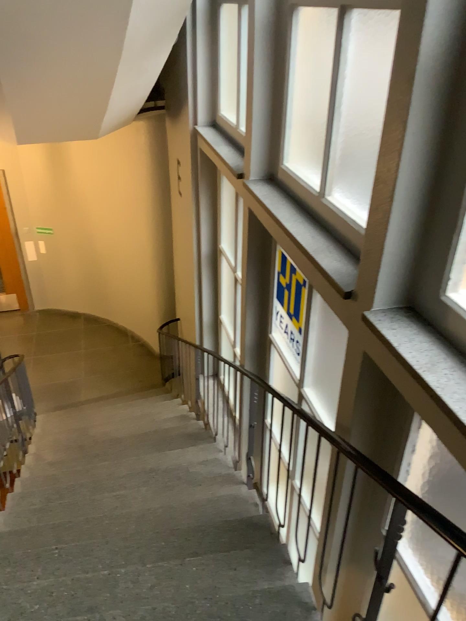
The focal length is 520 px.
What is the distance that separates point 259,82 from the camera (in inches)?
118

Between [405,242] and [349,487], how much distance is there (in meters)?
1.19

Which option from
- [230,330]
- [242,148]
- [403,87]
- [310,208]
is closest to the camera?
[403,87]

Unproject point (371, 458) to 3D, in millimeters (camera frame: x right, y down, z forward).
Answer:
(605, 672, 2238)

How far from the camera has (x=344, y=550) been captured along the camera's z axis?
2479 mm

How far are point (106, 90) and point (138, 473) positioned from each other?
9.32 feet

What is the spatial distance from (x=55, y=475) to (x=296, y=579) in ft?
7.57

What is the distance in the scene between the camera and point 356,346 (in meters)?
2.05

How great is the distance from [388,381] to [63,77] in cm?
292

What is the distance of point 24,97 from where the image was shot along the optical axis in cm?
373

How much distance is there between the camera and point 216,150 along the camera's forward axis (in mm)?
4172

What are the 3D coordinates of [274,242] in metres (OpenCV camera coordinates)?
(0.28, -0.41, 3.42)

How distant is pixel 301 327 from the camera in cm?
321

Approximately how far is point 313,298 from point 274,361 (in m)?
1.03

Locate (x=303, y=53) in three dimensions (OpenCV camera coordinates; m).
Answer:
(0.38, -1.34, 2.76)

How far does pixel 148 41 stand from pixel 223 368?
2476 millimetres

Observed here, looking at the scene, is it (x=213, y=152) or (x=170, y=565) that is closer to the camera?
(x=170, y=565)

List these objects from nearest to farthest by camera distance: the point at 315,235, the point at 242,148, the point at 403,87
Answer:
the point at 403,87, the point at 315,235, the point at 242,148

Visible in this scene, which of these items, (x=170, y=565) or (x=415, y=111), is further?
(x=170, y=565)

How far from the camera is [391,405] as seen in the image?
2.16m

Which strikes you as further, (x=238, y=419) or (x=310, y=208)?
(x=238, y=419)

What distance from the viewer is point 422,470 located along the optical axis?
225 cm

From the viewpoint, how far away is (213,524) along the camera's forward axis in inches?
114
